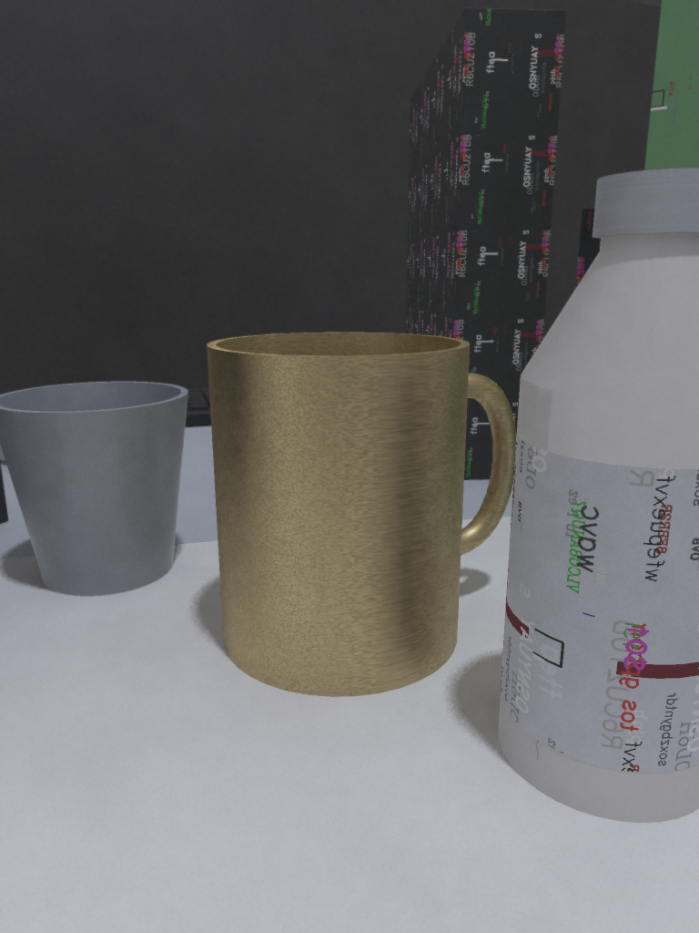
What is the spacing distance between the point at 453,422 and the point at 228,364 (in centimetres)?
7.4

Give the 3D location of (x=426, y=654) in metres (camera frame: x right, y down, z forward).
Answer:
(0.026, 0.064, 0.238)

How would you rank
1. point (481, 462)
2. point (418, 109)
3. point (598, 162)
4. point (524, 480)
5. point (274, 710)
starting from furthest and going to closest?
point (598, 162) → point (418, 109) → point (481, 462) → point (274, 710) → point (524, 480)

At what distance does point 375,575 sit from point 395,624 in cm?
2.0

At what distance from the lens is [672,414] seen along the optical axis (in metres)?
0.149

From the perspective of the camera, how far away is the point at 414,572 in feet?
0.739

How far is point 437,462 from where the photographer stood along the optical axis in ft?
0.726

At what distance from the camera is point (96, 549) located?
29.3cm

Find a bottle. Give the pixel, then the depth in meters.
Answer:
(612,521), 0.158 meters

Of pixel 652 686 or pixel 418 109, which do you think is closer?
pixel 652 686

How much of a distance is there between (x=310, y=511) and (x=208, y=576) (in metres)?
0.126

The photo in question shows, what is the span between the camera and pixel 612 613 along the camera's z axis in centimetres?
16.3

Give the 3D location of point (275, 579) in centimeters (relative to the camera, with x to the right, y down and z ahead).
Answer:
(-2.4, 3.6, 22.3)

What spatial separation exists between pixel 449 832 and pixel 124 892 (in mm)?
78

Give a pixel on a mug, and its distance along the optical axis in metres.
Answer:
[347,503], 0.211 metres

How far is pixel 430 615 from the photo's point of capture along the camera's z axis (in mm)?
235

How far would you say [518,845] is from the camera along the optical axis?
16.9 cm

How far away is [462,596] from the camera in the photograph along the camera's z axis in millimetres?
300

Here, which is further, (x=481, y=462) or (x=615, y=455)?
(x=481, y=462)
